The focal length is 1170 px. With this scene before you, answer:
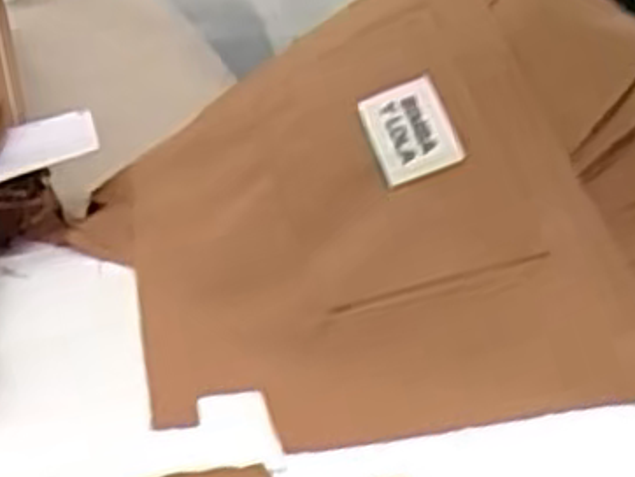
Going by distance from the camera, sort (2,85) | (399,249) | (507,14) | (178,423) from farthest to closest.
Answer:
1. (2,85)
2. (507,14)
3. (399,249)
4. (178,423)

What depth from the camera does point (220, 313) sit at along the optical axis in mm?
580

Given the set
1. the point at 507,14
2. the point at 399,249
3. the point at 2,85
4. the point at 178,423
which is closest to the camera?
the point at 178,423

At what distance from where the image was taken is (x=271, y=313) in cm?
56.8

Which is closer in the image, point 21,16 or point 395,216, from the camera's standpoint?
point 395,216

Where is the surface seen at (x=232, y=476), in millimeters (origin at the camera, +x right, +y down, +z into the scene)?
(-34, 96, 470)

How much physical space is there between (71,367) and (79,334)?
0.088ft

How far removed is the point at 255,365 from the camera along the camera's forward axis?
54.7cm

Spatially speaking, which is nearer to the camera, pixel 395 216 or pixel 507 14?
pixel 395 216

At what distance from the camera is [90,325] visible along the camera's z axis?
56.7 cm

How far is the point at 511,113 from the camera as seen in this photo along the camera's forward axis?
24.57 inches

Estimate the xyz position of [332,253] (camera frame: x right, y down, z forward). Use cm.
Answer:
(0.7, 0.7, 58.0)

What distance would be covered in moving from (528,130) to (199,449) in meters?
0.25

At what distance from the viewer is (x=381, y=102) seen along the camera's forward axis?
24.62 inches

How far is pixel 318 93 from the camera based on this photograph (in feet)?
2.13

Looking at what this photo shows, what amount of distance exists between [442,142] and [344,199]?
0.06m

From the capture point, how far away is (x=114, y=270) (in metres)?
0.61

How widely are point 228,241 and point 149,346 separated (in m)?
0.07

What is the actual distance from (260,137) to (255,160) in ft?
0.06

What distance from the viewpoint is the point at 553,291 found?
0.56 metres

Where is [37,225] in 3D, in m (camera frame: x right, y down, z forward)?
(-0.155, -0.007, 0.637)

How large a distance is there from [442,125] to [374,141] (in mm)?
36
